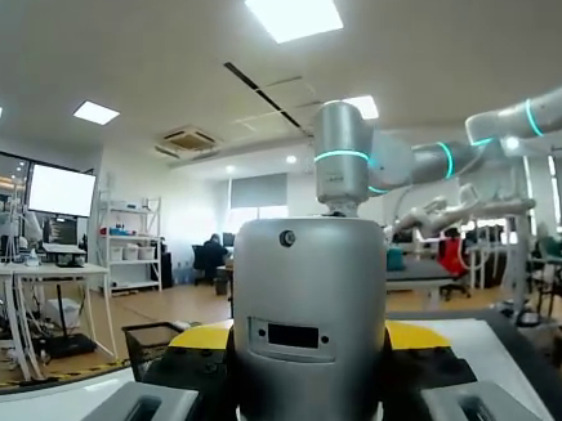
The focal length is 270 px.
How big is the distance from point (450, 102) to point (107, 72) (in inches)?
158.17

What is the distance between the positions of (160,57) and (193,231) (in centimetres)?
405.0

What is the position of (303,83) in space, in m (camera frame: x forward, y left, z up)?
(2.728, -0.217, 1.384)

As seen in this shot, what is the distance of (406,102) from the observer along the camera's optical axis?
2.945 metres

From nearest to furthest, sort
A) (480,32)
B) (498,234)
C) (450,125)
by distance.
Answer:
(480,32) → (450,125) → (498,234)

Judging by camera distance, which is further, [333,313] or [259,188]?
[259,188]

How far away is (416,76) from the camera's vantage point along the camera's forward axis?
2.374 meters

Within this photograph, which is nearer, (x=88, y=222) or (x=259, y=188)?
(x=88, y=222)

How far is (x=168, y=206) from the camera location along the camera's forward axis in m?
5.250

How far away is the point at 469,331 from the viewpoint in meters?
0.456

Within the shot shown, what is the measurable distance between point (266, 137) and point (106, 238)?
10.236 ft

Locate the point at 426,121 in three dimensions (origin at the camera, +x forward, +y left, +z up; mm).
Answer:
(3382, -2059, 1294)

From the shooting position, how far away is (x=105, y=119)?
10.414 feet

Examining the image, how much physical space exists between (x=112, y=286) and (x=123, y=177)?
1.985 metres

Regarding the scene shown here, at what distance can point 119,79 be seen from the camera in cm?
236.5

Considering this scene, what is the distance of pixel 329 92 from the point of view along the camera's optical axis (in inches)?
113.45

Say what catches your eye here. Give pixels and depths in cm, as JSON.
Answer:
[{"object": "probe", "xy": [308, 363], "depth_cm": 7.2}]

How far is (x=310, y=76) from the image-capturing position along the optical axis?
259.8 cm
